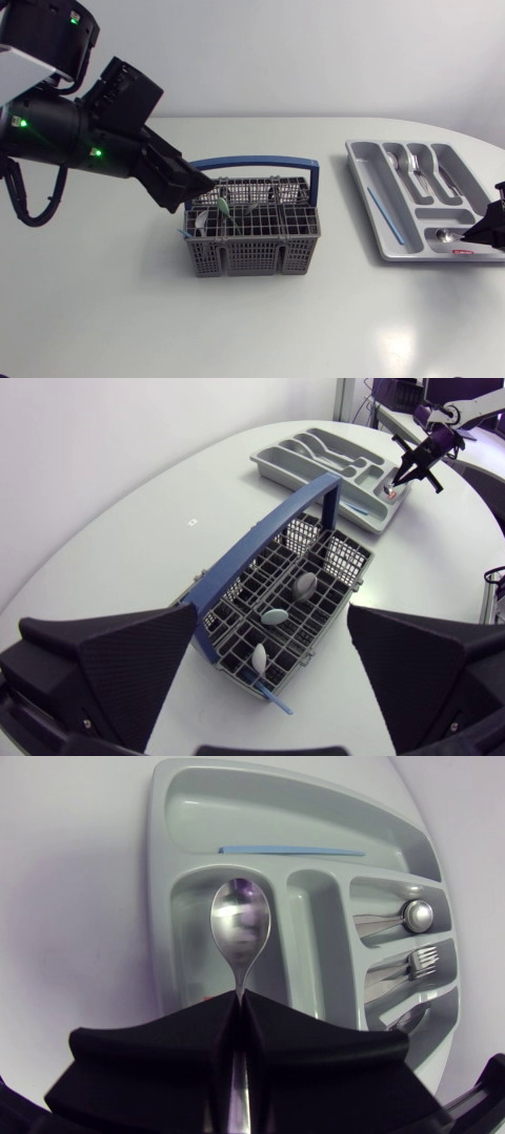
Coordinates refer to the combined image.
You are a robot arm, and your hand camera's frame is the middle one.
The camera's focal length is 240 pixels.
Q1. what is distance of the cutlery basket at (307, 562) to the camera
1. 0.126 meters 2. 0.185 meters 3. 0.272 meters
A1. 3.

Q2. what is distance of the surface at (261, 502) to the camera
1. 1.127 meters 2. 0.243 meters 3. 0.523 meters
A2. 3.

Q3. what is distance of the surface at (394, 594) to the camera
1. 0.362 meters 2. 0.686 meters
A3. 1.

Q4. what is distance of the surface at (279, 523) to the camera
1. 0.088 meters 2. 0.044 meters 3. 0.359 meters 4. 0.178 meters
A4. 4.

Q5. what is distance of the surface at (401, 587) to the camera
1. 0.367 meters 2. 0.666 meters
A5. 1.

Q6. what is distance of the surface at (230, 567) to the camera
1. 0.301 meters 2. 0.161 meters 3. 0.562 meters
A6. 2.

